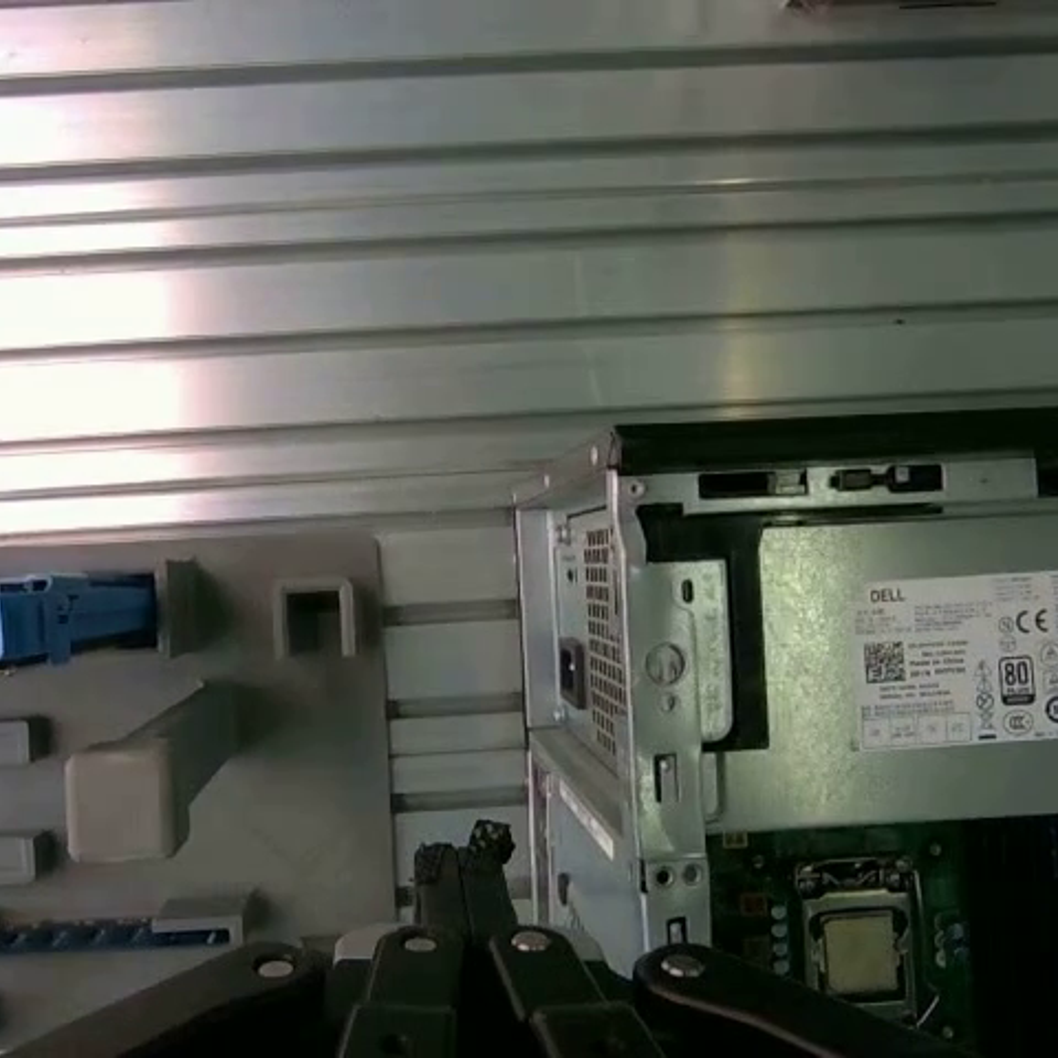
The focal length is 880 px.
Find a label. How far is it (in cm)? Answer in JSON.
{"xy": [962, 660], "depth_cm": 21.8}
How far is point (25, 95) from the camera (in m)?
0.375
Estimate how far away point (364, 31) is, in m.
0.378
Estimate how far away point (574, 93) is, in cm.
38.0
